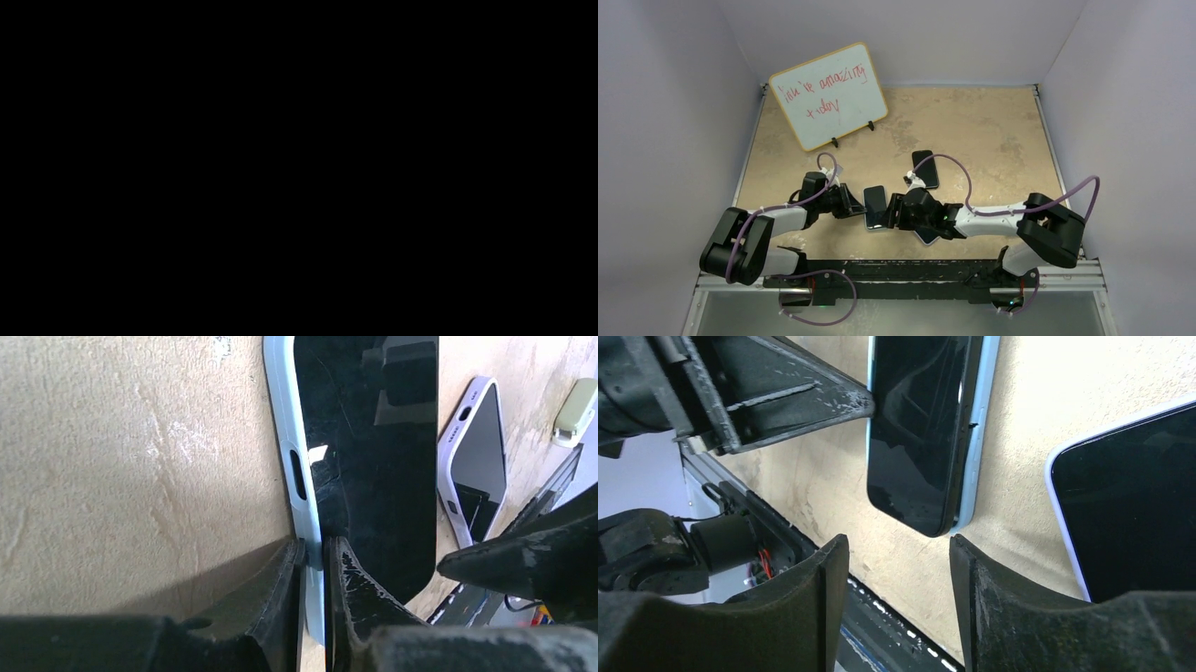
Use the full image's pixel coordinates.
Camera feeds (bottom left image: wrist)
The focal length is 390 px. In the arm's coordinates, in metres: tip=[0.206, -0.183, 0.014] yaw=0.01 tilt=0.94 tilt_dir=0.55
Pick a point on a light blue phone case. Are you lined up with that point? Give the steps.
Light blue phone case: at (286, 431)
Where the gripper would land if lowered vertically: (317, 545)
Offset right in the image ≈ -0.010 m
Offset up in the image ≈ 0.046 m
Image right, in the arm's axes = (cos(yaw), sin(yaw)) = (cos(0.01), sin(0.01)) = (1.000, 0.010)
Image up, in the arm's axes = (-sin(yaw), cos(yaw)) = (-0.010, 1.000)
Move = offset right * image right + offset up * image up = -0.010 * (1.000, 0.010) + 0.046 * (-0.010, 1.000) = (-0.010, 0.046) m
Target = tip + move = (0.206, -0.183) + (-0.010, 0.046) = (0.196, -0.137) m
Length of the move = sqrt((-0.010)^2 + 0.046^2) = 0.047 m
Lined up (within 0.02 m)? 0.047 >= 0.02, so no
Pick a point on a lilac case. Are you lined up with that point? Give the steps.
Lilac case: at (477, 458)
Where the gripper would land if lowered vertically: (317, 545)
Offset right in the image ≈ 0.155 m
Offset up in the image ≈ -0.007 m (measured in the arm's xy plane; from this camera angle, the point appears above the landing spot)
Image right, in the arm's axes = (cos(yaw), sin(yaw)) = (cos(0.01), sin(0.01)) = (1.000, 0.010)
Image up, in the arm's axes = (-sin(yaw), cos(yaw)) = (-0.010, 1.000)
Move = offset right * image right + offset up * image up = 0.155 * (1.000, 0.010) + (-0.007) * (-0.010, 1.000) = (0.155, -0.005) m
Target = tip + move = (0.206, -0.183) + (0.155, -0.005) = (0.361, -0.188) m
Length of the move = sqrt(0.155^2 + (-0.005)^2) = 0.155 m
Lined up (within 0.02 m)? 0.155 >= 0.02, so no
